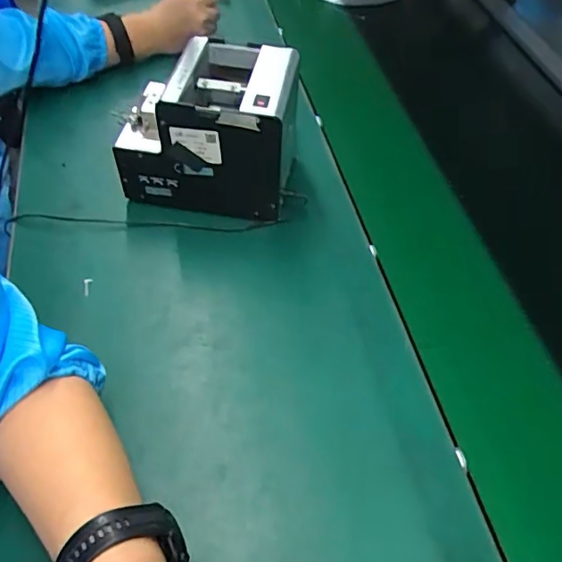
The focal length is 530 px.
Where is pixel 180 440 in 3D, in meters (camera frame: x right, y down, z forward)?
(-0.089, 0.141, 0.470)

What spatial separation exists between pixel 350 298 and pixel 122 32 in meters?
0.536

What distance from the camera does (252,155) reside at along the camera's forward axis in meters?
0.548

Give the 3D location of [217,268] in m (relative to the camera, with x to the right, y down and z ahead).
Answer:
(-0.071, -0.014, 0.590)

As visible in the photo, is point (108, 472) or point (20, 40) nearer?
point (108, 472)

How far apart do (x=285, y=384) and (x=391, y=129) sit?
0.772 metres

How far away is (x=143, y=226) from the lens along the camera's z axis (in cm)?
61.5

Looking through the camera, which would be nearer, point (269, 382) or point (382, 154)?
point (269, 382)

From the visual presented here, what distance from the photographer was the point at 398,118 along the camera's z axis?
108.7cm

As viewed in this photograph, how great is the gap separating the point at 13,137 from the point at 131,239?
1.401ft

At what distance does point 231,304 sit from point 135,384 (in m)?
0.126

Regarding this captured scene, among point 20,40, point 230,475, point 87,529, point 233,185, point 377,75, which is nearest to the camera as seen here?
point 87,529

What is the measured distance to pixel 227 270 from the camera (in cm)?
58.9

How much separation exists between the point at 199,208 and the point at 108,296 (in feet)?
0.487

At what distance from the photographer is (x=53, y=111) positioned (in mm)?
724

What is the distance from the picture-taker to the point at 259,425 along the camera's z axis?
0.482m

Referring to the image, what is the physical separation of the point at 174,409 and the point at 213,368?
0.170 feet

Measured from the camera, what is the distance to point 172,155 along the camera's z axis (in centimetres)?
56.2

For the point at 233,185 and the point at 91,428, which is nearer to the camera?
the point at 91,428

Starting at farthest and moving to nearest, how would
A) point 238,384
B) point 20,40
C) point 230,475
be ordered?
point 20,40
point 238,384
point 230,475

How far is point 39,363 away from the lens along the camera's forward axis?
0.363 m

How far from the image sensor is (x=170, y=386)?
498mm

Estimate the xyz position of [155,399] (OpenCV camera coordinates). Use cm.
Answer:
(-11.6, 10.9, 49.1)
